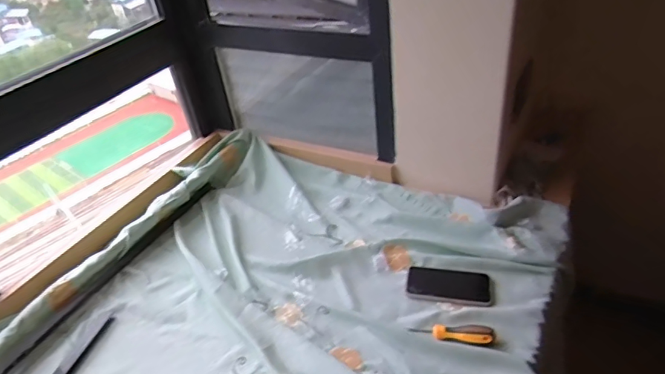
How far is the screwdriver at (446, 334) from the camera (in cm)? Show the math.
Opposite edges: (408, 330), (496, 336)
Physical size parallel to the image plane ≈ 15.4 cm
Size in pixels = √((496 - 408)² + (336 - 330)²) = 88 px
Focal length ≈ 470 px
Distance = focal length × physical size / size in pixels = 470 × 15.4 / 88 = 82.2 cm
